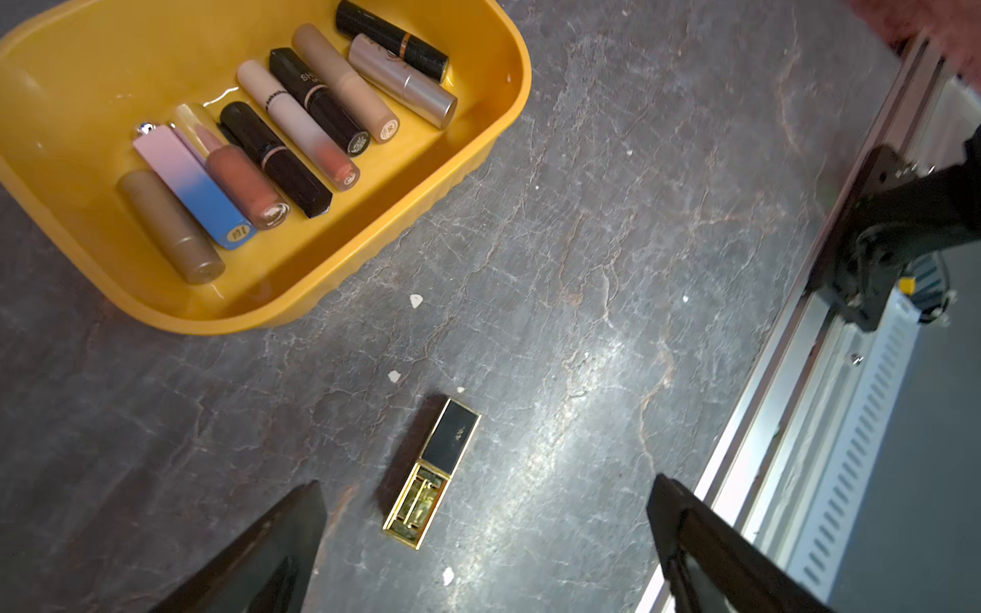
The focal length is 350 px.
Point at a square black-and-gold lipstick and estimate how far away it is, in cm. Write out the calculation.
Pixel: (432, 471)
Opposite edges: (414, 464), (449, 481)
Apparent size = √((449 - 414)² + (481 - 464)²) = 39 px
Actual size ≈ 2.2 cm
Depth = focal length · actual size / apparent size = 350 · 2.2 / 39 = 19.7 cm
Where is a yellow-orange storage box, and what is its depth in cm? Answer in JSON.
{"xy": [371, 239], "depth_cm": 16.8}
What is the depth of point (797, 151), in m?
0.349
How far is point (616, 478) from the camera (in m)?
0.243
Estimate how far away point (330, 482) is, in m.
0.203
